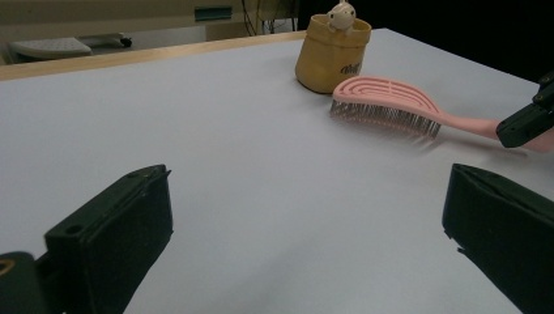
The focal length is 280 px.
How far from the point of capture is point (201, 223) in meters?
0.186

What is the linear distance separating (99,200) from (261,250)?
126 millimetres

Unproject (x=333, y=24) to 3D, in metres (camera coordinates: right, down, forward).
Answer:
(0.060, -0.141, 0.299)

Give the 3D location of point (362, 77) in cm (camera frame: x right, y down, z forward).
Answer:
(9.6, -9.0, 31.9)

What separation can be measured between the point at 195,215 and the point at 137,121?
0.129 m

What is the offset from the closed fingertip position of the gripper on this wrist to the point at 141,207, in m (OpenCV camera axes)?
(-0.043, 0.005, -0.044)

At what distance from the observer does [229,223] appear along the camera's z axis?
0.621 feet

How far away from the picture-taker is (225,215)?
19.4cm

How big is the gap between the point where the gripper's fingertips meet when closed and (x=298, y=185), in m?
0.114

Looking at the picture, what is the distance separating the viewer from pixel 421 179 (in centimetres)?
25.0

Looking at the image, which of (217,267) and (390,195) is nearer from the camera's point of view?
(217,267)

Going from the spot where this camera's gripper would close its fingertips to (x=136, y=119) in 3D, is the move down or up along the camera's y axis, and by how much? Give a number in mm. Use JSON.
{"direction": "up", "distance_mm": 43}

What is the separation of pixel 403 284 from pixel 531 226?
0.123 metres

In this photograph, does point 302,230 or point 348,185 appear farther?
point 348,185

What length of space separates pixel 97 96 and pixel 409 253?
0.318 metres

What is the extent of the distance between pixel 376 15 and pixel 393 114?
1.182 meters

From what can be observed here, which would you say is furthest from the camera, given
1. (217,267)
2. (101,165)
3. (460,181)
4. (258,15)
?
(258,15)

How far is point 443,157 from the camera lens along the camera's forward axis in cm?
28.1

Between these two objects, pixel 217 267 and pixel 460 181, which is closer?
pixel 460 181

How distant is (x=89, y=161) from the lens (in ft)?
0.712

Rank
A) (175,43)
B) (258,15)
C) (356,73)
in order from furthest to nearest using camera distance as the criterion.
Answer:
1. (175,43)
2. (258,15)
3. (356,73)

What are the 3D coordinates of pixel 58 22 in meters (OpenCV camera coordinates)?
(-0.861, -0.527, 1.104)

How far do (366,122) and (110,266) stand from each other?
0.297 meters

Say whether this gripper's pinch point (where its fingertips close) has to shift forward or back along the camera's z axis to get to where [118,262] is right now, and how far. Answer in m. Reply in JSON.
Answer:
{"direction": "back", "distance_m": 0.052}

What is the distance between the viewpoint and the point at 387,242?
0.193m

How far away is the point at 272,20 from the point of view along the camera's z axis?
1703mm

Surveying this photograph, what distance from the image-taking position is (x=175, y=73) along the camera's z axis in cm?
35.2
